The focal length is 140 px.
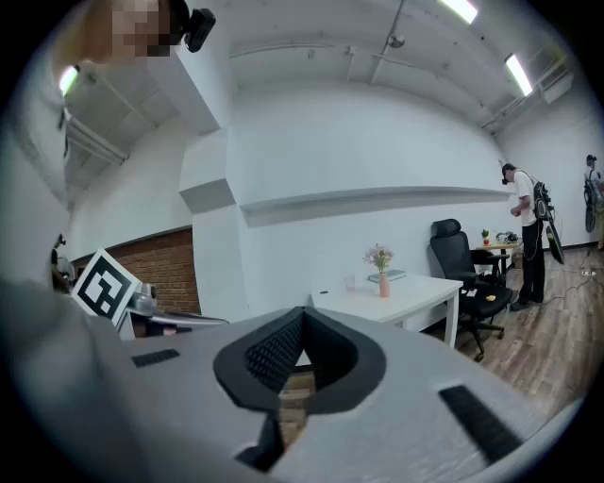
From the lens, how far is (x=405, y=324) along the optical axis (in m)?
0.976

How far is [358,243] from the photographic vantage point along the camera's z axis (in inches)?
43.12

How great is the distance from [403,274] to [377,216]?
1.697ft

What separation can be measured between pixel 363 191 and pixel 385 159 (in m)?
0.369

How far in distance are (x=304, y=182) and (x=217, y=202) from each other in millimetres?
632

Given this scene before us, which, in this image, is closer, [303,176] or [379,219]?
[303,176]

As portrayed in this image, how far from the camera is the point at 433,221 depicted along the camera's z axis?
113.4cm

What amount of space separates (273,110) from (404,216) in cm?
156.1

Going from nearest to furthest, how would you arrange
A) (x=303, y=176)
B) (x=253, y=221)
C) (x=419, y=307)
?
(x=419, y=307) → (x=303, y=176) → (x=253, y=221)

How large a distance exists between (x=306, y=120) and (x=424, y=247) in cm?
158.3

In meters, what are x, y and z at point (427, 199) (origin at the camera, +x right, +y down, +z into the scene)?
(1.270, -0.405, 1.156)

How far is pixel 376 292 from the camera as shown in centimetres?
74.7

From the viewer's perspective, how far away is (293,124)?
103.3 centimetres

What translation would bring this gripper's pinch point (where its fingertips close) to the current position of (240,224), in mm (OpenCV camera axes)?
(-438, -152, 839)

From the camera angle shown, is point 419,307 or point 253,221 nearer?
point 419,307

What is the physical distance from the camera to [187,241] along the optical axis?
106.6cm

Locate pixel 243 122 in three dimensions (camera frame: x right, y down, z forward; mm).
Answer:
(-555, -1072, 1029)

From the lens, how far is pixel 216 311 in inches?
33.04

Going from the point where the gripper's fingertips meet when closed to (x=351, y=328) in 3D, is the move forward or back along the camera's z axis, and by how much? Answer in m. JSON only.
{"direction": "back", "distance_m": 0.039}

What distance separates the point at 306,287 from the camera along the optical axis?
1.052 m

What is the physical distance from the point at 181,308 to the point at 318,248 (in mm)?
1355

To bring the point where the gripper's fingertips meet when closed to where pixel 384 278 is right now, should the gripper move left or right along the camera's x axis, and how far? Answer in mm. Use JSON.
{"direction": "right", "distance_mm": 427}

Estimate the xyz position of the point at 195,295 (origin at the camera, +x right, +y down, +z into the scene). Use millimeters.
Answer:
(-933, 491, 1013)

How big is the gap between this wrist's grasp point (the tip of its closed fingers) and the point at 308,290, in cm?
100.3

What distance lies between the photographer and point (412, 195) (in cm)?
115.4

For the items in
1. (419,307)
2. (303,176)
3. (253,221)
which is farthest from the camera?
(253,221)

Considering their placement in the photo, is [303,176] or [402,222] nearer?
[303,176]
